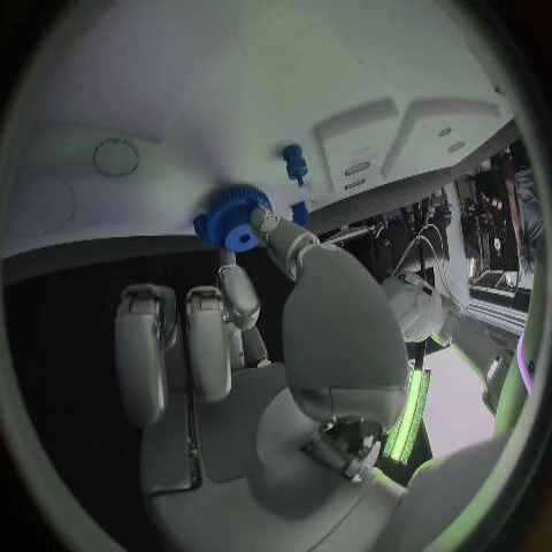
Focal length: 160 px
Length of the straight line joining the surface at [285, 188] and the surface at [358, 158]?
About 0.072 m, straight-line.
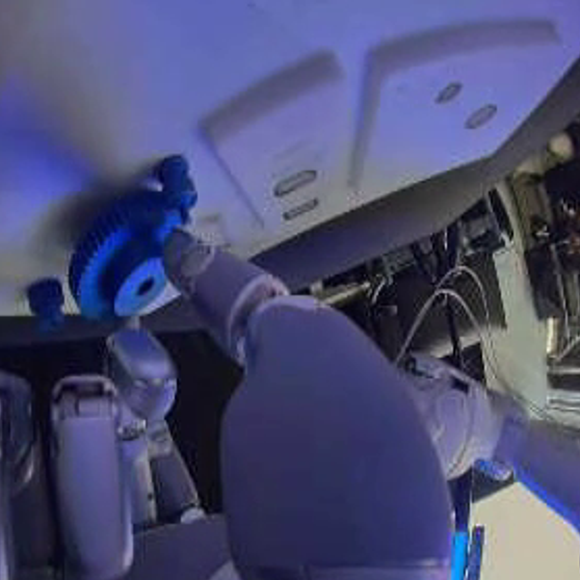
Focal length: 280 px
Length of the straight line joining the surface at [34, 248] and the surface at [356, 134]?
About 0.163 m, straight-line.
